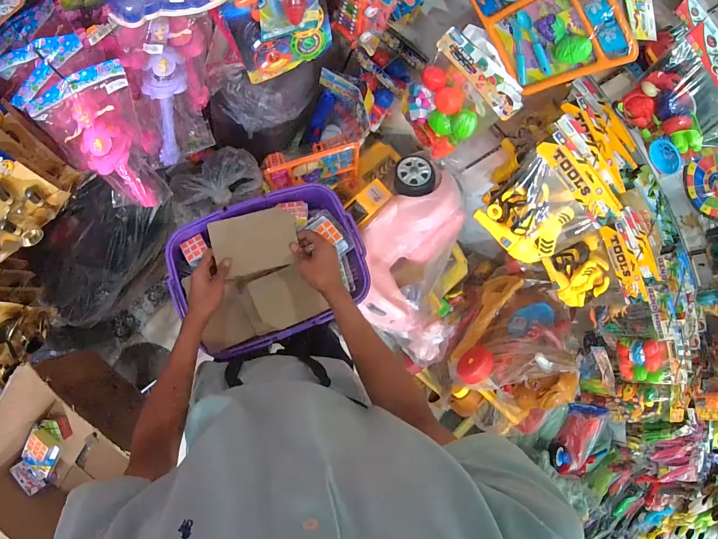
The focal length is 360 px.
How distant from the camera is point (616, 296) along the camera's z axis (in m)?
0.840

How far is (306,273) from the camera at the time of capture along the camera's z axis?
0.653 meters

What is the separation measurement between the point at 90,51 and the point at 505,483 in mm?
747

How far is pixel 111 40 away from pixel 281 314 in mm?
589

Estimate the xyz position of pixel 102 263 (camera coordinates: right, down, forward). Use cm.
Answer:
(-76.0, -1.1, 87.8)

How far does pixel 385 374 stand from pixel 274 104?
745 mm

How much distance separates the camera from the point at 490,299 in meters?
1.338

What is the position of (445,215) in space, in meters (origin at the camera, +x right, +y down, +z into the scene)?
(0.288, -0.174, 1.155)

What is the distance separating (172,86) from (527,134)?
805 mm

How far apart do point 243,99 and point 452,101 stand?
1.839ft

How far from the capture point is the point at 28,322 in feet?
1.804

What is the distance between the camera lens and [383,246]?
1133 mm

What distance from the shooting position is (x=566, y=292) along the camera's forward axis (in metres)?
0.876

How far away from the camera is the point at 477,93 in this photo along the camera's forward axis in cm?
64.6

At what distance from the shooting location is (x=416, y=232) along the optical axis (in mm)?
1149

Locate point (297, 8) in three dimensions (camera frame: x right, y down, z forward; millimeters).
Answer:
(-85, -428, 472)

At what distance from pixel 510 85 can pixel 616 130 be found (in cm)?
34.1

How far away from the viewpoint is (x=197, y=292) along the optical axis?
0.593m
